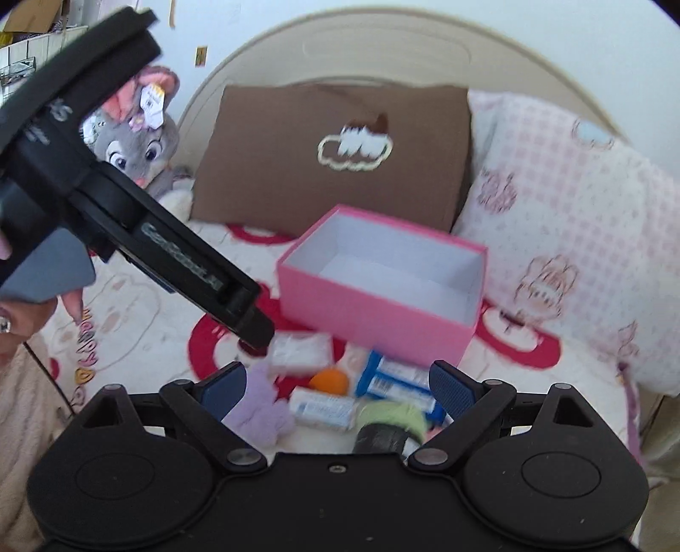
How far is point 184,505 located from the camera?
0.041 m

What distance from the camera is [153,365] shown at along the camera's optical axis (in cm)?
41.0

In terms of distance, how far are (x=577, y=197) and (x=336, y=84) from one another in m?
0.563

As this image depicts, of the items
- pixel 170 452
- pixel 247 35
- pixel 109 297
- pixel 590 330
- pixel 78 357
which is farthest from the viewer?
pixel 247 35

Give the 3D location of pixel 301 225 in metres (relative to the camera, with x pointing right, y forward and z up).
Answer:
(-0.077, 0.657, 0.145)

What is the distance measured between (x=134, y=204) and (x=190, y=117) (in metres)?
1.161

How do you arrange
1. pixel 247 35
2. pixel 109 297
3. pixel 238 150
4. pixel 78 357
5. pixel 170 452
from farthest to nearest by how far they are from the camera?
1. pixel 247 35
2. pixel 238 150
3. pixel 109 297
4. pixel 78 357
5. pixel 170 452

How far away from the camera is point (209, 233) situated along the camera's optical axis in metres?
0.700

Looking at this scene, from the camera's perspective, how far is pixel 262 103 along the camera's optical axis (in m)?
0.652

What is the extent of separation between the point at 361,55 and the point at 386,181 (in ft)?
1.092

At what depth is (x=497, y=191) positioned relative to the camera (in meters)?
0.465

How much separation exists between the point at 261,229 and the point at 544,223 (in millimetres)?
590

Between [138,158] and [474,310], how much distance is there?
71.0 centimetres

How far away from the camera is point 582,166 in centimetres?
36.3

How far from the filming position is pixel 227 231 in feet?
2.321

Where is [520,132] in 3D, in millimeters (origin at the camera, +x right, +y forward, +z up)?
(296, 400, 261)

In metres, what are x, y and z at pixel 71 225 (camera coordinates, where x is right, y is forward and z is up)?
(-0.120, 0.102, 0.031)

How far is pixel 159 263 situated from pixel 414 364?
15.78 inches

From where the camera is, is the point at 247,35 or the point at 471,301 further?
the point at 247,35

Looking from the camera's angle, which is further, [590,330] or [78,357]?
[590,330]

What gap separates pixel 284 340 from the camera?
44.8 centimetres

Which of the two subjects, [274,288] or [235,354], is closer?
[235,354]

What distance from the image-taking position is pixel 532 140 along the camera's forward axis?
15.49 inches
